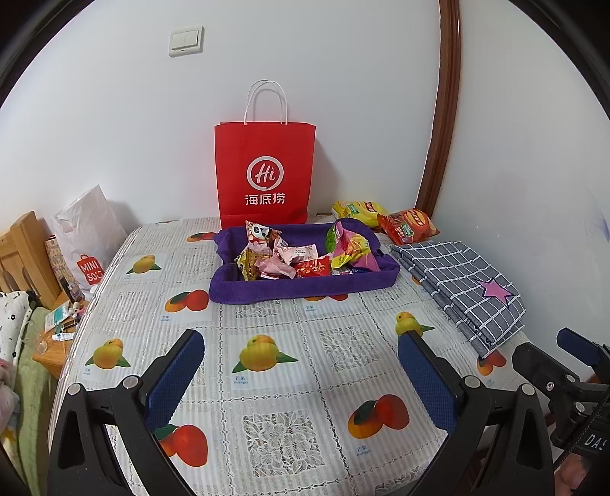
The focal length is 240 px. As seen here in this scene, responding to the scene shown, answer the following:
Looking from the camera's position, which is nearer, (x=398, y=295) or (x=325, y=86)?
(x=398, y=295)

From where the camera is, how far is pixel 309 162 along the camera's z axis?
1.690 ft

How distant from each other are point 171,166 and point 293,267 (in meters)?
0.44

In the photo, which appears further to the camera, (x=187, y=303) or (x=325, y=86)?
(x=325, y=86)

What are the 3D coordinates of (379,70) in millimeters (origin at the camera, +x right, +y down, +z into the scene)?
(227, -564, 479)

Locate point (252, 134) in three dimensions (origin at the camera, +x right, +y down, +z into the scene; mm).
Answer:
(-105, -280, 443)

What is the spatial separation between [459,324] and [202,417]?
1.414 feet

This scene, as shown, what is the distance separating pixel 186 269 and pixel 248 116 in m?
0.41

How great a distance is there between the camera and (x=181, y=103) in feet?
1.42

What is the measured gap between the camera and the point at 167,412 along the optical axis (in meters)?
0.06

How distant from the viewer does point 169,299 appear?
1.204 ft

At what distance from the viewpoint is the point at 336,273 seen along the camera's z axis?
438mm

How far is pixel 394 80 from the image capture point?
50.3 centimetres

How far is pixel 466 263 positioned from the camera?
50.6cm

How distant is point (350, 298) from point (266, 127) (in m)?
0.39

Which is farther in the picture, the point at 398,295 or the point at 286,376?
the point at 398,295

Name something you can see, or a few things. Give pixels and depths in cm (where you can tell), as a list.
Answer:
- red paper bag (264, 171): 50.1 cm
- folded grey checked cloth (461, 286): 41.3 cm
- yellow chip bag (356, 211): 63.7 cm
- red chip bag (410, 225): 59.5 cm
- white shopping bag (88, 237)
- purple cloth tray (266, 290): 37.6 cm

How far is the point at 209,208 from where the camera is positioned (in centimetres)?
63.6
